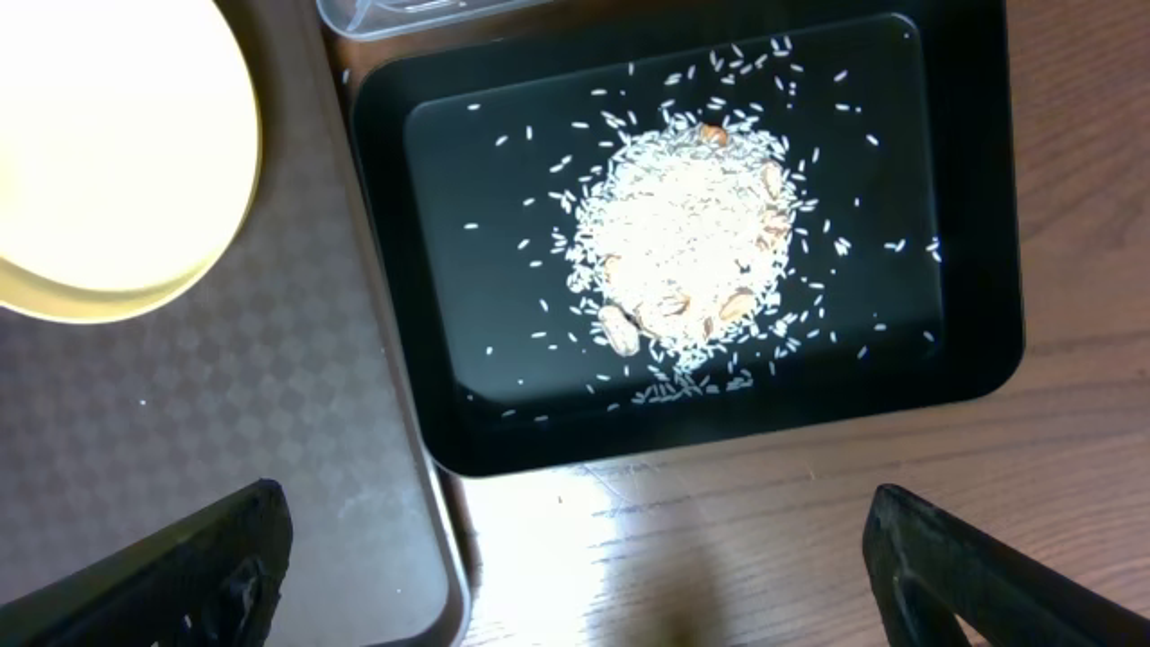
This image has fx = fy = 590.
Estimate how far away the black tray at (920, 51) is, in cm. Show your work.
Physical size ≈ 27.8 cm
Edges: (388, 275), (1012, 173)
Apparent size = √((1012 - 388)² + (275 - 173)²) = 632 px
Distance from the camera = focal length · physical size / apparent size = 590 · 27.8 / 632 = 26.0 cm
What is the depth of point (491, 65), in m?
0.266
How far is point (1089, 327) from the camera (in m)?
0.292
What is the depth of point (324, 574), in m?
0.320
